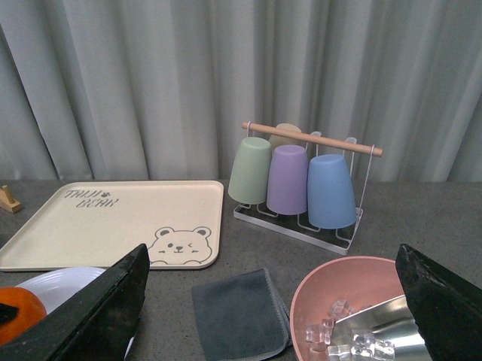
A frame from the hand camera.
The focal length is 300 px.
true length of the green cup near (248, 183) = 12 cm
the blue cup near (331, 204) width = 7 cm
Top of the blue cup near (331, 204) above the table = 17 cm
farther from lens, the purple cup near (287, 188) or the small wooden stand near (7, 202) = the small wooden stand
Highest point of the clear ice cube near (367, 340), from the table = 6 cm
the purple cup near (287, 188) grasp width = 6 cm
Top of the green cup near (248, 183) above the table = 16 cm
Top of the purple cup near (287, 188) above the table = 17 cm
